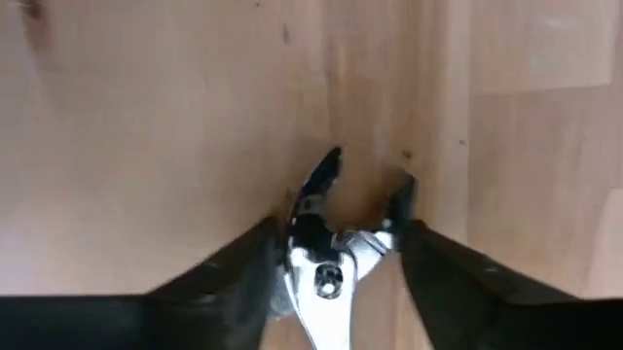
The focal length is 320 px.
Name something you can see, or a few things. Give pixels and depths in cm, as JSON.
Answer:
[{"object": "pivot", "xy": [331, 277], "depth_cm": 10.1}]

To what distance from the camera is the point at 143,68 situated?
81 mm

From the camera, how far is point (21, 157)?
87 millimetres

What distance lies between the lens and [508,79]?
3.16 inches

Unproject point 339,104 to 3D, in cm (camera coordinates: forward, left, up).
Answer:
(8.3, -0.7, 1.9)

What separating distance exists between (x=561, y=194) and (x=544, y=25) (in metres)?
0.045

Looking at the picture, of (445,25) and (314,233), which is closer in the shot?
(445,25)

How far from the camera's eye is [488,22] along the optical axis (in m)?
0.077

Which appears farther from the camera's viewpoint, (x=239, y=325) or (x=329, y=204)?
(x=329, y=204)

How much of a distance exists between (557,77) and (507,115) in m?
0.015

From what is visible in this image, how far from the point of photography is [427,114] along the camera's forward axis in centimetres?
8.3

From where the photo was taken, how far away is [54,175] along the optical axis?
8.8 centimetres

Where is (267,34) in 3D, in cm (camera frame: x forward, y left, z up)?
(7.9, 1.2, 3.6)

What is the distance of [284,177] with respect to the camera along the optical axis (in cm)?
9.1

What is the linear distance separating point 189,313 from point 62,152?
0.073 meters

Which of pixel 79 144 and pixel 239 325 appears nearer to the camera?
pixel 239 325

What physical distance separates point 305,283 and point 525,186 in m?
0.071

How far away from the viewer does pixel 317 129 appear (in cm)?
8.6
